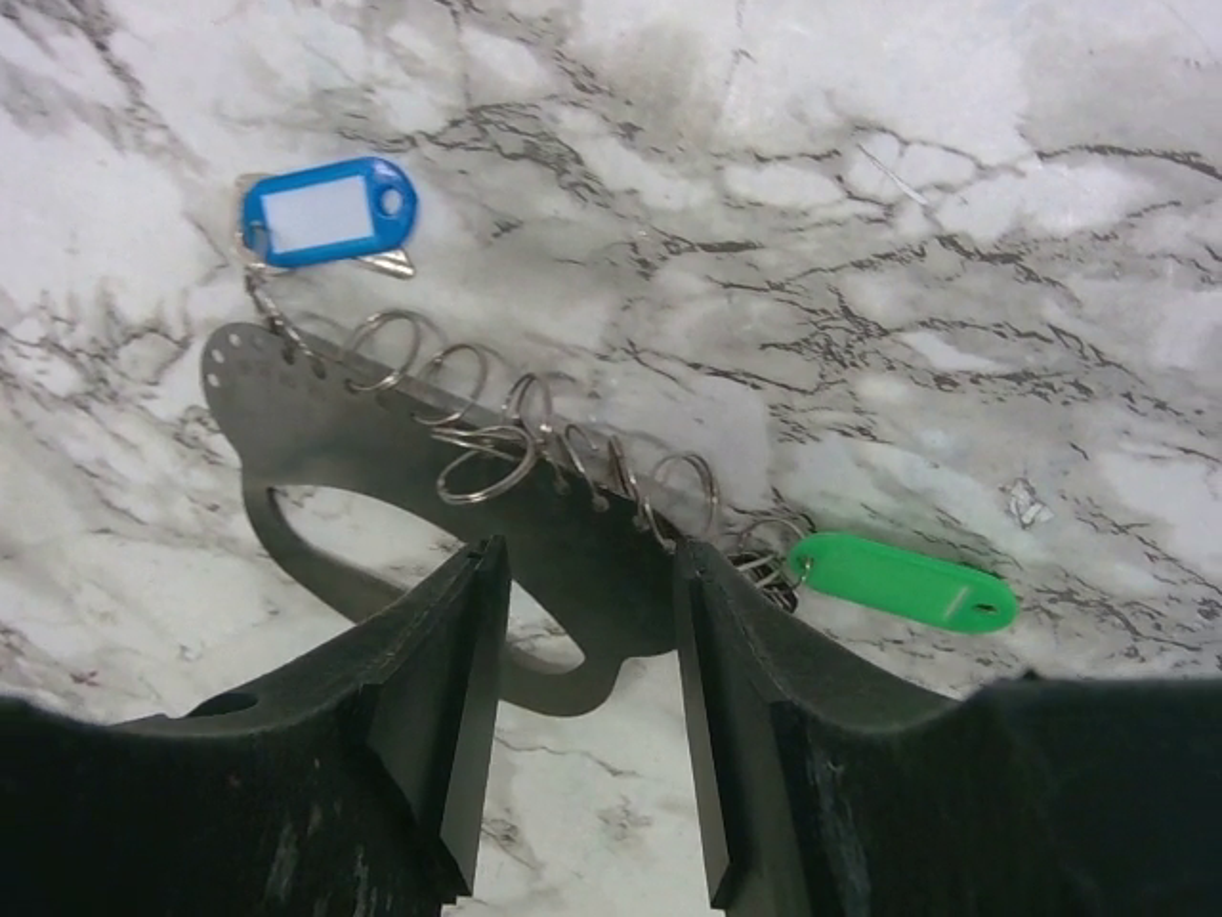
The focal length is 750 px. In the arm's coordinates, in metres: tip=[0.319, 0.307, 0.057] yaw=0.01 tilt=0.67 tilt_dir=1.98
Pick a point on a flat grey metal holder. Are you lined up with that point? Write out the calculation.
Flat grey metal holder: pixel (382, 440)
Going straight down, the gripper lands at: (634, 510)
Error right in the picture ≈ -0.068 m
Error up in the picture ≈ 0.014 m
Picture right, in the arm's axes = (cos(yaw), sin(yaw)) = (cos(0.01), sin(0.01)) = (1.000, 0.010)
Picture up, in the arm's axes = (-sin(yaw), cos(yaw)) = (-0.010, 1.000)
Move = error right × picture right + error up × picture up = -0.068 × (1.000, 0.010) + 0.014 × (-0.010, 1.000) = (-0.068, 0.013) m
Target = tip + move = (0.319, 0.307) + (-0.068, 0.013) = (0.251, 0.320) m
Distance to move = √((-0.068)² + 0.013²) = 0.069 m
Lined up (within 0.02 m)? 0.069 ≥ 0.02, so no
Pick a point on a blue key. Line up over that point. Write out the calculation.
Blue key: pixel (329, 211)
Going straight down, the gripper lands at: (634, 510)
Error right in the picture ≈ -0.078 m
Error up in the picture ≈ 0.071 m
Picture right, in the arm's axes = (cos(yaw), sin(yaw)) = (cos(0.01), sin(0.01)) = (1.000, 0.010)
Picture up, in the arm's axes = (-sin(yaw), cos(yaw)) = (-0.010, 1.000)
Move = error right × picture right + error up × picture up = -0.078 × (1.000, 0.010) + 0.071 × (-0.010, 1.000) = (-0.079, 0.070) m
Target = tip + move = (0.319, 0.307) + (-0.079, 0.070) = (0.240, 0.377) m
Distance to move = √((-0.079)² + 0.070²) = 0.106 m
Lined up already (within 0.02 m)? 0.106 ≥ 0.02, so no
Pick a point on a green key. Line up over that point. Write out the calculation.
Green key: pixel (900, 579)
Going straight down, the gripper lands at: (634, 510)
Error right in the picture ≈ 0.061 m
Error up in the picture ≈ -0.013 m
Picture right, in the arm's axes = (cos(yaw), sin(yaw)) = (cos(0.01), sin(0.01)) = (1.000, 0.010)
Picture up, in the arm's axes = (-sin(yaw), cos(yaw)) = (-0.010, 1.000)
Move = error right × picture right + error up × picture up = 0.061 × (1.000, 0.010) + (-0.013) × (-0.010, 1.000) = (0.061, -0.012) m
Target = tip + move = (0.319, 0.307) + (0.061, -0.012) = (0.380, 0.295) m
Distance to move = √(0.061² + (-0.012)²) = 0.062 m
Lined up already (within 0.02 m)? 0.062 ≥ 0.02, so no
